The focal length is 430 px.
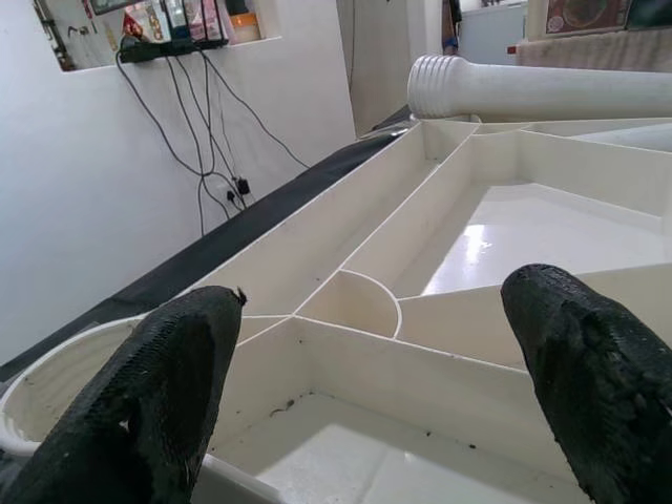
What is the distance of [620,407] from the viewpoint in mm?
61

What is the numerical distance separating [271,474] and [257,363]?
0.121 ft

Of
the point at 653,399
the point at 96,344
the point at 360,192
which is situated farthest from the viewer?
the point at 360,192

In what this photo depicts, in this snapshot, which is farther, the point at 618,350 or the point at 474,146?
the point at 474,146

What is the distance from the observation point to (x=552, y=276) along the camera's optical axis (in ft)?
0.30

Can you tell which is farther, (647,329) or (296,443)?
(296,443)

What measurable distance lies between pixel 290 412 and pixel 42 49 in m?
1.32

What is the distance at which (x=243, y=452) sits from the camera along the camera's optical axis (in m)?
0.14

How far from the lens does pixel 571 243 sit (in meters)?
0.20

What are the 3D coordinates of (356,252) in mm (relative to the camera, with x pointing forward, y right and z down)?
(184, 8, 1)

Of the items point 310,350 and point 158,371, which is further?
point 310,350

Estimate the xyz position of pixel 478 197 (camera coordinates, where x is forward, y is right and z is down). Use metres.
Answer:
(0.261, 0.088, -0.033)

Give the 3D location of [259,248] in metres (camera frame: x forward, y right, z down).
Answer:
(0.189, -0.035, -0.001)

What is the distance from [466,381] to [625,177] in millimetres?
161

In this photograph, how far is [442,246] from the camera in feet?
0.71

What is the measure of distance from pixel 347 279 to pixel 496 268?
70mm

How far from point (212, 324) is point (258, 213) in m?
0.25

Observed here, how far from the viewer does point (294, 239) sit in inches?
8.17

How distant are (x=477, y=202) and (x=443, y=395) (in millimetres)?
158

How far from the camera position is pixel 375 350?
0.14 m

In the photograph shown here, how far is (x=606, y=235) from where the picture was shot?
7.89 inches

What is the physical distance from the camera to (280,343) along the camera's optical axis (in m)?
0.16

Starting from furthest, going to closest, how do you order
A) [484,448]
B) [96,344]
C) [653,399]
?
[96,344]
[484,448]
[653,399]
